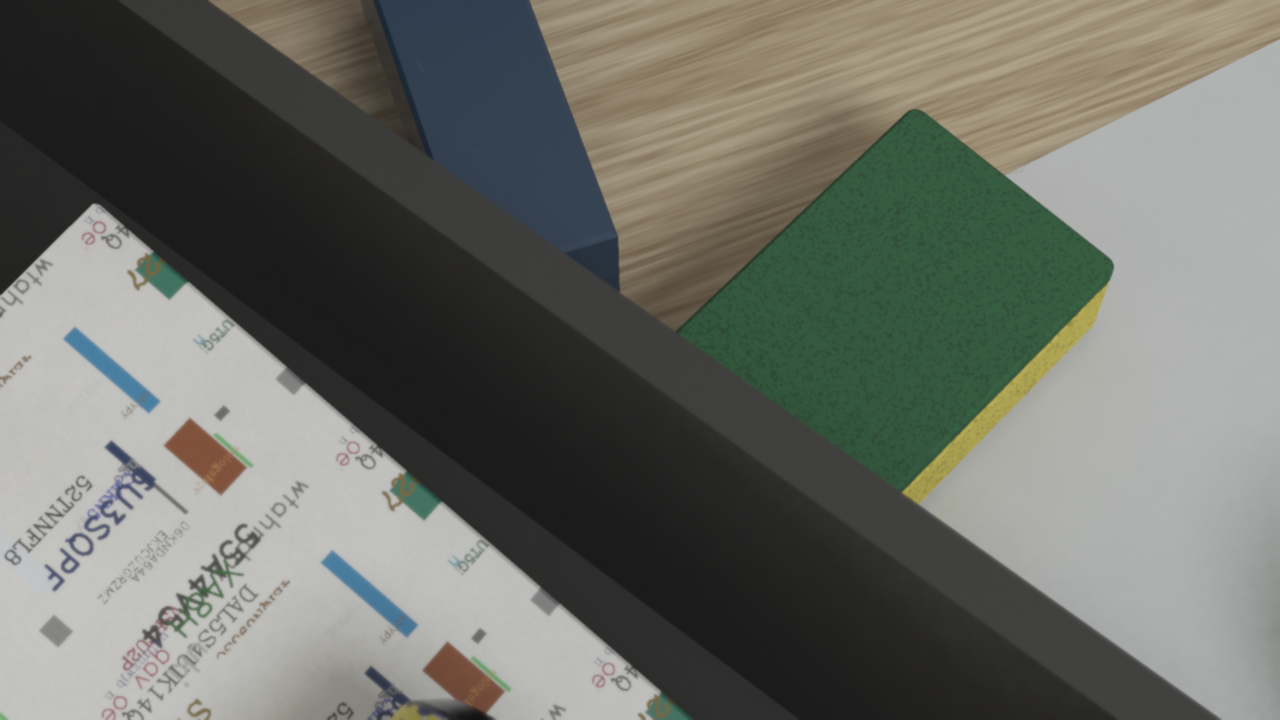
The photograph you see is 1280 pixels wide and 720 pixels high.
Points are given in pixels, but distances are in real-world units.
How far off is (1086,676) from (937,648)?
0.116 ft

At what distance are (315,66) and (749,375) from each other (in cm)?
14.4

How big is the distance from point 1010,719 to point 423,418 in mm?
161

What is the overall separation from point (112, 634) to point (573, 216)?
0.492 ft

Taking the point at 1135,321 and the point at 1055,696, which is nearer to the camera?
the point at 1055,696

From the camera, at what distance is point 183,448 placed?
17.83 inches

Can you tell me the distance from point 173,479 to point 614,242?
129mm

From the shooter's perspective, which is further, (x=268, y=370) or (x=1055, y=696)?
(x=268, y=370)

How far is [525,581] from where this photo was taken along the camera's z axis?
1.507 ft

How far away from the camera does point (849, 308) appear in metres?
0.541

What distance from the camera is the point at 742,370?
0.535 m

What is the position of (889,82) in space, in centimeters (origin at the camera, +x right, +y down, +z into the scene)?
(6.0, -6.7, 60.1)

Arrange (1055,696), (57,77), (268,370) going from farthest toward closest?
(57,77) > (268,370) > (1055,696)

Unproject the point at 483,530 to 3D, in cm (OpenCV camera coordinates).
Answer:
(-3.4, 3.7, 54.8)

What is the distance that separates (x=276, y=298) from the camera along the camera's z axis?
1.807 ft

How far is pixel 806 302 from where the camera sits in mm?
542

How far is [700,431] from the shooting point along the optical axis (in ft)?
1.430

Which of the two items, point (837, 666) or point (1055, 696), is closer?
point (1055, 696)

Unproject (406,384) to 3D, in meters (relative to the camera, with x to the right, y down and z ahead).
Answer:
(-0.050, 0.005, 0.534)

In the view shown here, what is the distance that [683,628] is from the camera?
1.756 ft

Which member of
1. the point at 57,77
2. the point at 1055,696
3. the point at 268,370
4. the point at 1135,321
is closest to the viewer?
the point at 1055,696

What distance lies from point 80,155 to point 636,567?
16.2 centimetres

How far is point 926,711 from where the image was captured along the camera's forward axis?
1.541 ft
